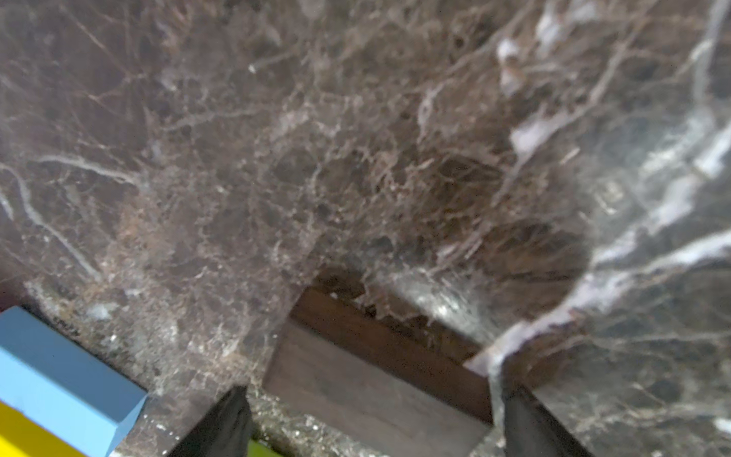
(1) Camera distance of the dark brown block at (367,364)? Round it. Use a full sentence.
Solution: The camera's distance to the dark brown block at (367,364) comes out to 0.09 m.
(2) Estimate how far from the lens the spot at pixel (385,165) is. Round it. Use a full sentence.
Solution: The distance between the lens and the spot at pixel (385,165) is 0.08 m.
(3) does the camera sit more than 0.05 m from the spot at pixel (560,107)
Solution: yes
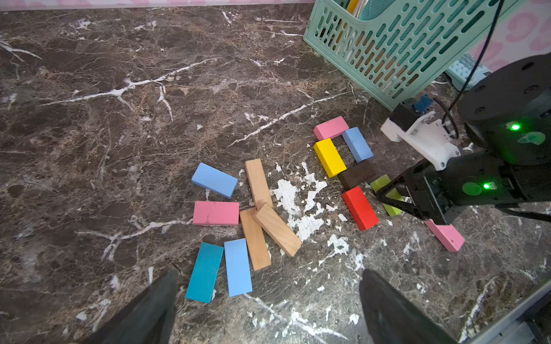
(4) Camera distance of the spare blocks at (277,230)? Round it. Use a full sentence.
Solution: The camera's distance to the spare blocks at (277,230) comes out to 0.26 m.
(5) Estimate how far from the lens the loose pink block at (445,235) is. Round it. Use a full sentence.
Solution: The distance between the lens and the loose pink block at (445,235) is 0.31 m.
(6) does the camera sit more than 0.1 m from the marble table at (119,119)
Solution: yes
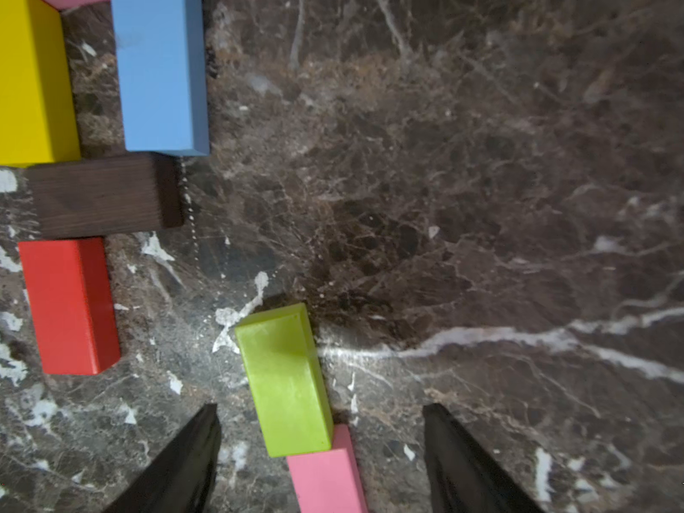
(7) Camera distance of the spot at pixel (51,148)? Round it. Use a full sentence.
Solution: The camera's distance to the spot at pixel (51,148) comes out to 0.11 m.
(8) Estimate how far from the lens the green block at (283,378) is. Round it. Use a full sentence.
Solution: The distance between the lens and the green block at (283,378) is 0.12 m.
(9) does the camera sit more than 0.19 m from the spot at pixel (225,269)
Solution: no
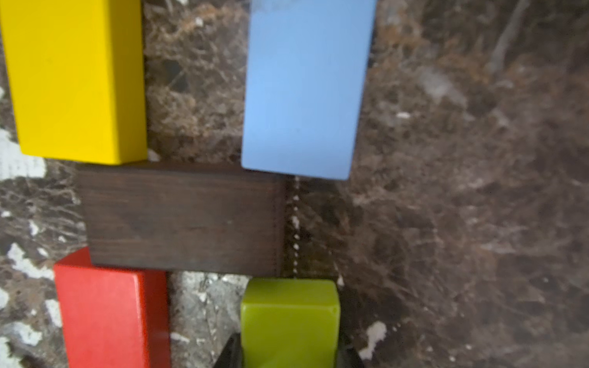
(10) Camera distance of the red block at (113,341)? Round it. Use a full sentence.
Solution: The camera's distance to the red block at (113,341) comes out to 0.08 m.
(11) Estimate how far from the lens the yellow block at (75,58) is. Round it. Use a full sentence.
Solution: The distance between the lens and the yellow block at (75,58) is 0.07 m.
(12) does the camera sit more than 0.11 m from the dark brown block at (183,217)
Solution: no
